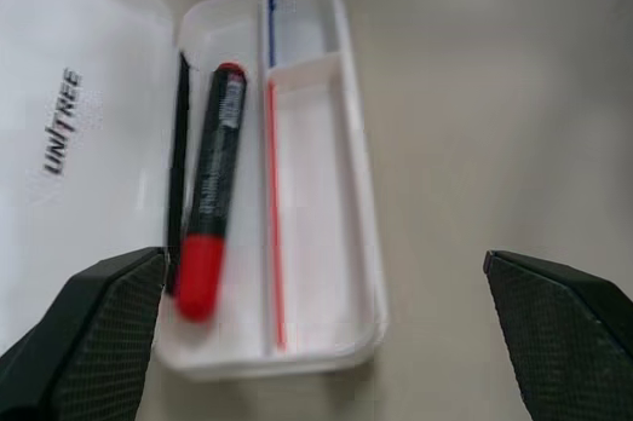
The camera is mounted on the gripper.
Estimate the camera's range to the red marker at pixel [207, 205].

6.8 in or so.

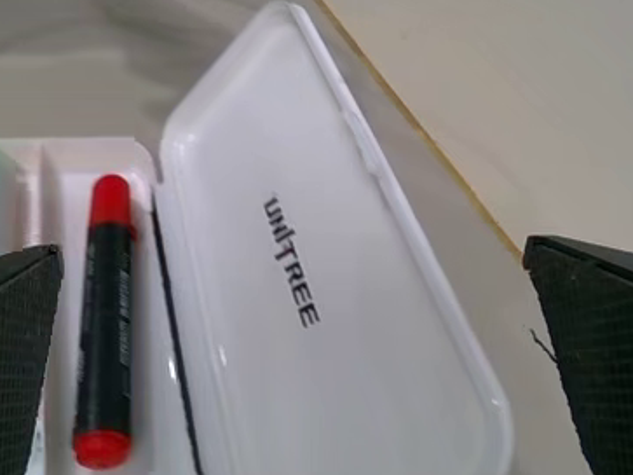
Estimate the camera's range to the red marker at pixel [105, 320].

8.8 in or so.

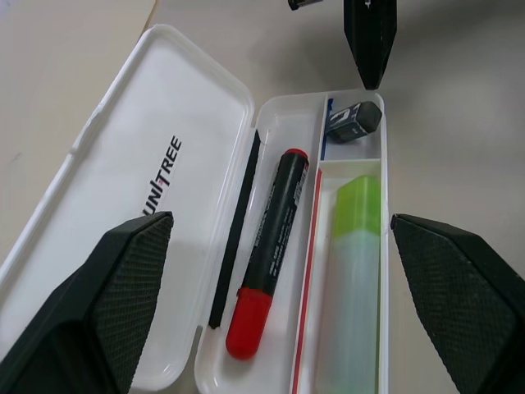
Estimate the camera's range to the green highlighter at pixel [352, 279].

5.5 in or so.

